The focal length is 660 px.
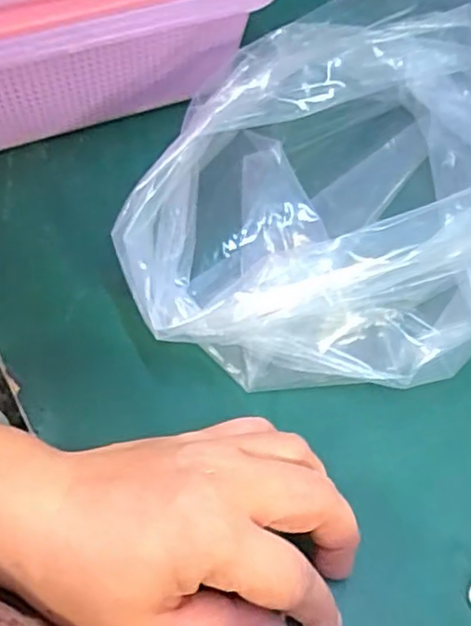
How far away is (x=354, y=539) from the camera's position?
24.3cm

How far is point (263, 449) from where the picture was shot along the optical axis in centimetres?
24.4

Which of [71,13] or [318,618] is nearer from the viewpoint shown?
[318,618]

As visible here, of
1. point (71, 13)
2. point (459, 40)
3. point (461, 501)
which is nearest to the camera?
point (461, 501)

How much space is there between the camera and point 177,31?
0.343 meters

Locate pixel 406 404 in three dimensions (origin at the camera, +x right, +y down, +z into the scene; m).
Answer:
(0.080, 0.043, 0.304)

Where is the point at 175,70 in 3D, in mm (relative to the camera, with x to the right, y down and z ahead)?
(-34, -138, 385)

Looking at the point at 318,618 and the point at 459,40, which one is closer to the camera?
the point at 318,618

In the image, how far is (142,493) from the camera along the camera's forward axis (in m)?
0.219

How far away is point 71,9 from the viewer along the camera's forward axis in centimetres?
31.3

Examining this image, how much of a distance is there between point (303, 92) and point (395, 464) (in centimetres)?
18.6

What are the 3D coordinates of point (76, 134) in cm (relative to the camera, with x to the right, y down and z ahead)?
(-9.3, -10.5, 40.1)

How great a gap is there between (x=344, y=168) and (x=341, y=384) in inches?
5.59

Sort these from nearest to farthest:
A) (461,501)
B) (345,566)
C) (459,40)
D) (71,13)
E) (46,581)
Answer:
(46,581), (345,566), (461,501), (71,13), (459,40)

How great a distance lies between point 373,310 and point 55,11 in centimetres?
19.8

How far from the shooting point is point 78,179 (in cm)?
37.8

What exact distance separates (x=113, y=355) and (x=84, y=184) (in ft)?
0.361

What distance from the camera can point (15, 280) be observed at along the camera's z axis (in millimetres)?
340

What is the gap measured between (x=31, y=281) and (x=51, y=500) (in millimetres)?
144

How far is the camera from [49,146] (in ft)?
1.302

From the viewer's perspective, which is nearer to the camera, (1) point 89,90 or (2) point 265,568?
(2) point 265,568

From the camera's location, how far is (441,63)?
36.3 centimetres

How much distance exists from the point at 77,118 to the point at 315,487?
257mm
